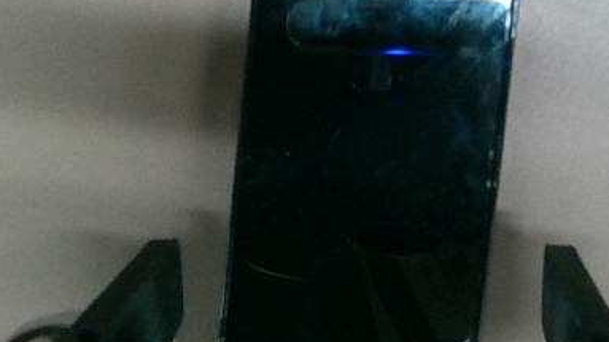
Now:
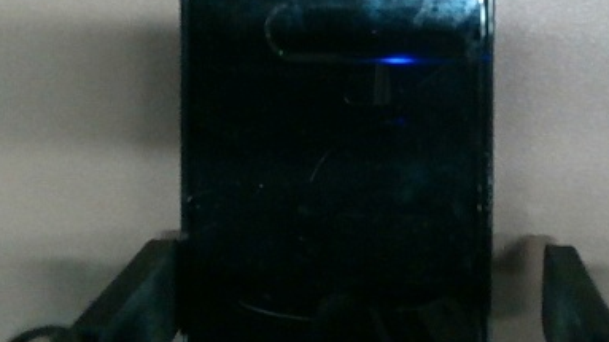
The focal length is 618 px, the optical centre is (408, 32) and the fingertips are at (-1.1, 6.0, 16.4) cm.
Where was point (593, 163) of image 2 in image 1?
[587, 155]
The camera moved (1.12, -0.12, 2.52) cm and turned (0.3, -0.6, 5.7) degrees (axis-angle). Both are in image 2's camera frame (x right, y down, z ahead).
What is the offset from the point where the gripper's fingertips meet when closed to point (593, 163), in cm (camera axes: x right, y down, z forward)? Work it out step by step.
Match in image 1: (587, 155)
Lens distortion: small
Corrected for the turn = (587, 155) rotated by (-0.3, 0.6, -5.7) degrees = (606, 140)
Parallax in y = 140 − 163 = -23 px
Pixels from centre = 140 − 32 = 108 px
Depth = (focal length × move down − pixels from centre × move ahead) ÷ parallax = (618 × (-0.12) − 108 × 2.52) ÷ (-23) = (-74.16 − 272.16) ÷ (-23) = -346.32 ÷ (-23) = 15.1 cm
Right of the camera = (x − centre x) × depth ÷ focal length = (593 − 408) × 15.1 ÷ 618 = 4.5 cm
Down from the camera = (y − centre y) × depth ÷ focal length = (163 − 32) × 15.1 ÷ 618 = 3.2 cm
From the fingertips = (right, down, depth) − fingertips = (4.5, 3.2, 15.1) − (-1.1, 6.0, 16.4) = (5.6, -2.8, -1.3) cm
Is that point where the fingertips would close? no
